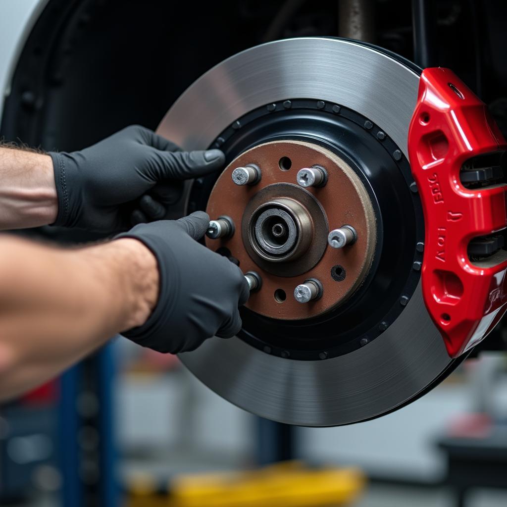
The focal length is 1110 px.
1. Let me know the depth of the hub mounting bolt near (246, 175).
A: 65.7 cm
B: 98.5 cm
B
2. Estimate the real-world distance between the hub mounting bolt near (246, 175) and the rusty wheel hub near (295, 228).
A: 6.8 cm
B: 13.8 cm
C: 57.5 cm
D: 28.2 cm
A
3. The black nitrile glove near (125, 180) from the brake rotor near (382, 281), distance?
A: 13.8 cm
B: 57.2 cm
C: 28.1 cm
C
4. Work out how far pixel (381, 313) is from the camera's viewpoint.
A: 69.2 cm
B: 49.3 cm
C: 97.2 cm
D: 35.1 cm
C
5. Tell me the distance between the camera and the black nitrile glove near (125, 180).
A: 108.3 cm
B: 327.9 cm
C: 62.2 cm
D: 188.4 cm
A
